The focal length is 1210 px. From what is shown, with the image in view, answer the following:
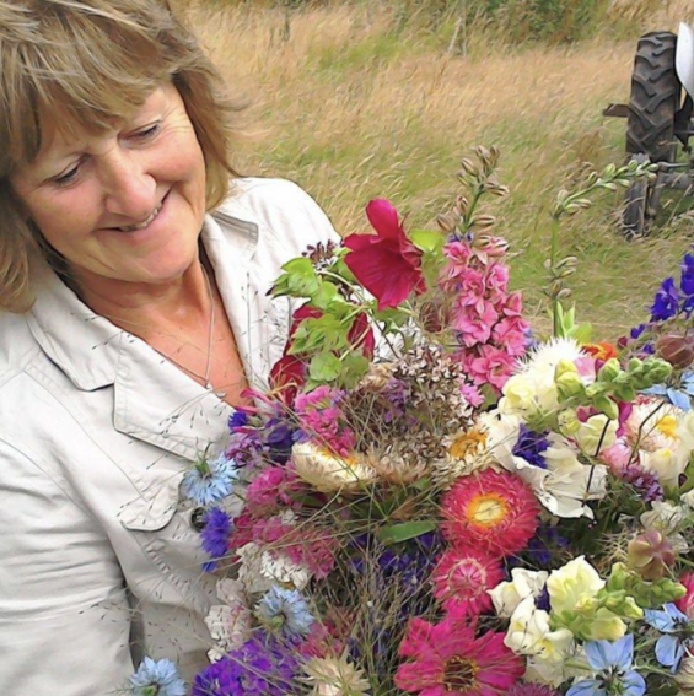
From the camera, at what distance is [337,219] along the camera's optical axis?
495 cm

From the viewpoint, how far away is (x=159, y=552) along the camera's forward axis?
1313mm

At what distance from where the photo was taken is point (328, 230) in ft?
5.89

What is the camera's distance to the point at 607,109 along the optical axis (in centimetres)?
730

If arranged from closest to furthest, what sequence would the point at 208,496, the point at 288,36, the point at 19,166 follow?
the point at 208,496
the point at 19,166
the point at 288,36

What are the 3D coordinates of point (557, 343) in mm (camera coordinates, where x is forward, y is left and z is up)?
(1077, -187, 4)

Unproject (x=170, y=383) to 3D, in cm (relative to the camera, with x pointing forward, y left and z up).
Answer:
(142, 21, -4)

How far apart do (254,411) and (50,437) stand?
262 mm

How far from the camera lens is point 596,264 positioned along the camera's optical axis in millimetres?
5382

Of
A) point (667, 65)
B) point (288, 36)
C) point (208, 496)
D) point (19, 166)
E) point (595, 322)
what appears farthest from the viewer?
point (288, 36)

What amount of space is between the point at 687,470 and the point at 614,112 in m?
6.51

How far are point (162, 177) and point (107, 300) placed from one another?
0.18m

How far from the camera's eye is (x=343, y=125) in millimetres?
6462

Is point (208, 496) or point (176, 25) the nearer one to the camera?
point (208, 496)

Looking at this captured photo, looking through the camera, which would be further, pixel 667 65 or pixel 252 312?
pixel 667 65

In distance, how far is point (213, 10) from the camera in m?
10.3

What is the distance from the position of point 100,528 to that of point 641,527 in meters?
0.59

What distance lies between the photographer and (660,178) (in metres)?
6.47

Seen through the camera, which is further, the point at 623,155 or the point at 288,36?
the point at 288,36

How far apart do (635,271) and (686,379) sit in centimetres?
445

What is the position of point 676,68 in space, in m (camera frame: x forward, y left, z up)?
(6.95, -1.88, 1.59)

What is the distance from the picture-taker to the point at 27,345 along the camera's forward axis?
1423 millimetres

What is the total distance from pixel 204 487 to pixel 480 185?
37 cm
